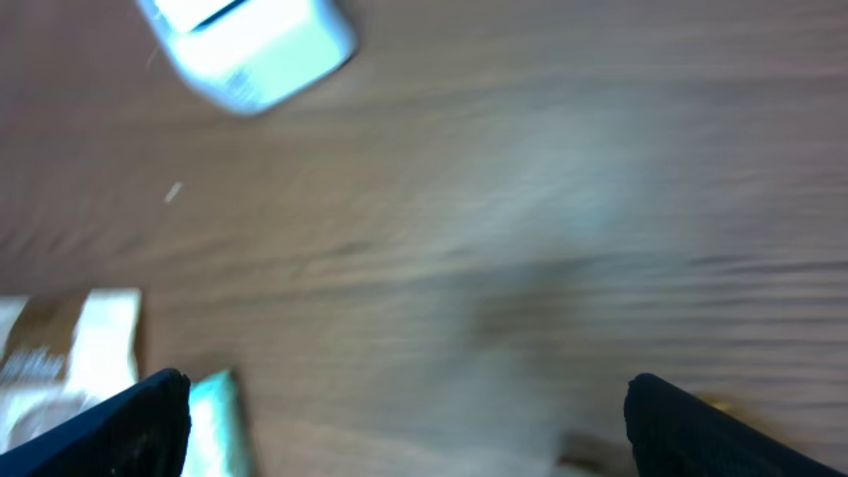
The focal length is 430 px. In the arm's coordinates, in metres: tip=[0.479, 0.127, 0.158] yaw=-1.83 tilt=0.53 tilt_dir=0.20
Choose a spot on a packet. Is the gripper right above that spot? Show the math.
Packet: at (69, 333)
Spot straight below the gripper: (490, 308)
Error right in the image ≈ -0.306 m
Error up in the image ≈ -0.027 m
Image right, in the arm's axes = (cos(yaw), sin(yaw)) = (cos(-1.83), sin(-1.83)) = (-0.256, -0.967)
Image up, in the arm's axes = (-sin(yaw), cos(yaw)) = (0.967, -0.256)
Move = error right * image right + error up * image up = -0.306 * (-0.256, -0.967) + (-0.027) * (0.967, -0.256) = (0.052, 0.303) m
Goal = tip + move = (0.479, 0.127) + (0.052, 0.303) = (0.531, 0.430) m
Length of the move = sqrt(0.052^2 + 0.303^2) = 0.307 m
Lined up (within 0.02 m)? 0.307 >= 0.02, so no
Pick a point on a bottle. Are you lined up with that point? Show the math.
Bottle: at (252, 48)
Spot straight below the gripper: (490, 308)
Error right in the image ≈ -0.128 m
Error up in the image ≈ 0.147 m
Image right, in the arm's axes = (cos(yaw), sin(yaw)) = (cos(-1.83), sin(-1.83)) = (-0.256, -0.967)
Image up, in the arm's axes = (-sin(yaw), cos(yaw)) = (0.967, -0.256)
Move = error right * image right + error up * image up = -0.128 * (-0.256, -0.967) + 0.147 * (0.967, -0.256) = (0.175, 0.086) m
Goal = tip + move = (0.479, 0.127) + (0.175, 0.086) = (0.654, 0.213) m
Length of the move = sqrt(0.175^2 + 0.086^2) = 0.195 m
Lined up (within 0.02 m)? 0.195 >= 0.02, so no
